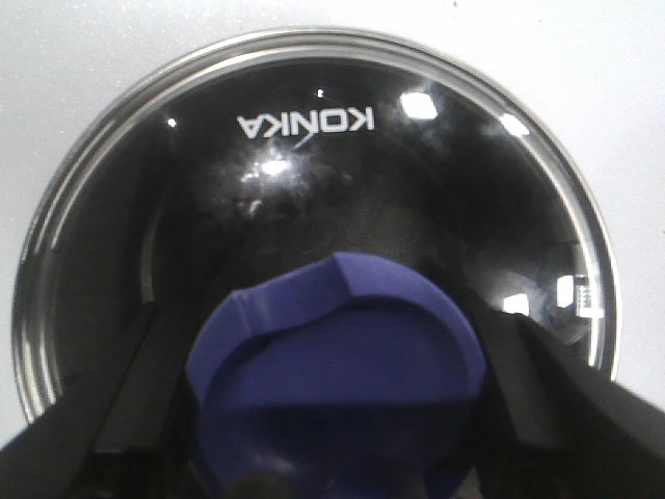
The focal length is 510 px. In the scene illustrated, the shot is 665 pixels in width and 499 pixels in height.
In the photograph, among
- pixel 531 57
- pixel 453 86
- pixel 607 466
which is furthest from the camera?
pixel 531 57

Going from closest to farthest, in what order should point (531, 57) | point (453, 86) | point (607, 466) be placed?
1. point (607, 466)
2. point (453, 86)
3. point (531, 57)

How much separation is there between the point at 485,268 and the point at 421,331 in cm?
7.0

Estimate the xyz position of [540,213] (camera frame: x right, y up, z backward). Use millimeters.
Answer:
(60, 4, -149)

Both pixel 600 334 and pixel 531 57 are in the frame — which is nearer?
pixel 600 334

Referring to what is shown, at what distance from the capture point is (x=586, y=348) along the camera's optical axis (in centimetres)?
14.9

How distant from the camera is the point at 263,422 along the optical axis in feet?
0.283

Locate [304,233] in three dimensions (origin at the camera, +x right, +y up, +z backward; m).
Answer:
(-0.008, -0.002, -0.150)

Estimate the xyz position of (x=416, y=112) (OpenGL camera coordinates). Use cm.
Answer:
(2.4, 3.3, -14.8)

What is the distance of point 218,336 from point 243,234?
0.224 ft

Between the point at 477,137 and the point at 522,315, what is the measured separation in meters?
0.063

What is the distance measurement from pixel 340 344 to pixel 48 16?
0.677 ft

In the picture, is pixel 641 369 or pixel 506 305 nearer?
pixel 506 305

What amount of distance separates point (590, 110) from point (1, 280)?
0.273 meters

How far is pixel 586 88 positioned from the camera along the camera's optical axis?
9.15 inches

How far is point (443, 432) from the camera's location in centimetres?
8.8

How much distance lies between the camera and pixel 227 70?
14.5cm

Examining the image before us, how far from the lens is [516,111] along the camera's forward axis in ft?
0.490

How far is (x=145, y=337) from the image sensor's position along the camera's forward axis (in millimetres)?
91

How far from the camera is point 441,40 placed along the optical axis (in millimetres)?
227

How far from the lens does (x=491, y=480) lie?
0.081m

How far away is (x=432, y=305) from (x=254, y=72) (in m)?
0.091

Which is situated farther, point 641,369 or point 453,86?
point 641,369
